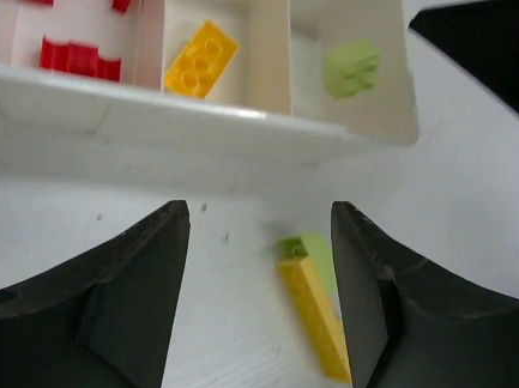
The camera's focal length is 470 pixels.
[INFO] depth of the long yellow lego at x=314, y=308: 0.330 m
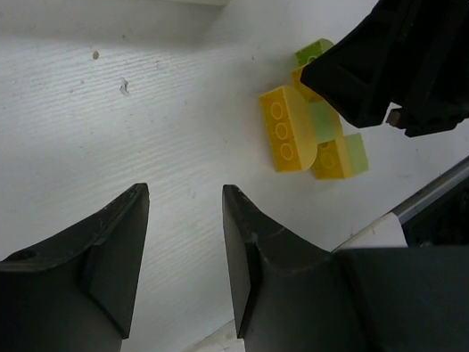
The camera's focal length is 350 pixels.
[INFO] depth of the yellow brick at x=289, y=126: 0.253 m
